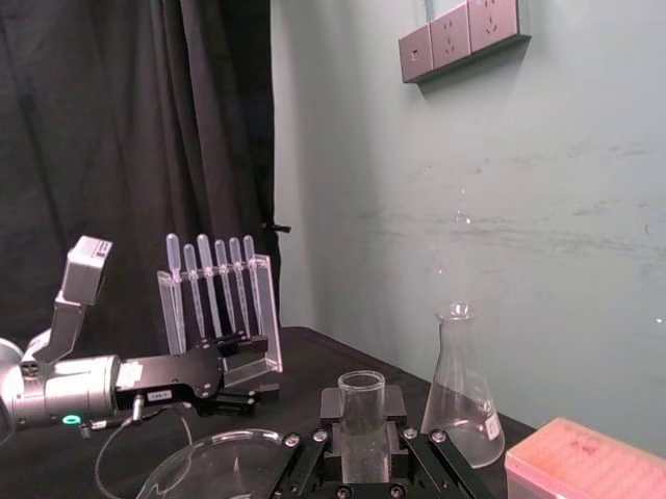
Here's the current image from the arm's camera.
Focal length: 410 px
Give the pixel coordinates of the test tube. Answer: (363, 416)
